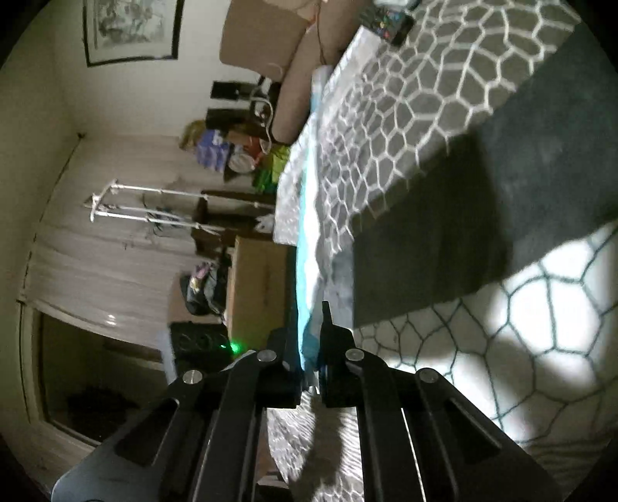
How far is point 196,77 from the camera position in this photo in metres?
1.315

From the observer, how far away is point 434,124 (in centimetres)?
13.4

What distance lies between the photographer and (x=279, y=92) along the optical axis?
3.918 ft

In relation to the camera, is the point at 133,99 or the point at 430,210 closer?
the point at 430,210

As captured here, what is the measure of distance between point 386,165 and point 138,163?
2.227 m

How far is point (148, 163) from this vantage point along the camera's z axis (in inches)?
65.43

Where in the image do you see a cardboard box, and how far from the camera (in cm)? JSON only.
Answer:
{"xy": [258, 286], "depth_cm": 30.9}

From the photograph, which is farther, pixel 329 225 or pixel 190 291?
pixel 190 291

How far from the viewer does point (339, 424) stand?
0.192 m

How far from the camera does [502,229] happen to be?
8.7 centimetres

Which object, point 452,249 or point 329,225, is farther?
point 329,225

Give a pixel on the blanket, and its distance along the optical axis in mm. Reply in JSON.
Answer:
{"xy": [425, 116], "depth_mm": 143}

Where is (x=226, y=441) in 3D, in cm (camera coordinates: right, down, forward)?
(-1.9, 4.5, 4.0)

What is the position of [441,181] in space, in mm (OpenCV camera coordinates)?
(85, -43, 130)

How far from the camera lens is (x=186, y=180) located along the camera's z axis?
69.47 inches

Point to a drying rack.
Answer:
(154, 209)

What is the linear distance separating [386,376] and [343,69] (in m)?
0.420

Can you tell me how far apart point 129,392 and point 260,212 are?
2.956 metres

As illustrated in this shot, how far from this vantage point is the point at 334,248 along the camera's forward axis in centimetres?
27.4

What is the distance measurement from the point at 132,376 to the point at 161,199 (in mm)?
2498
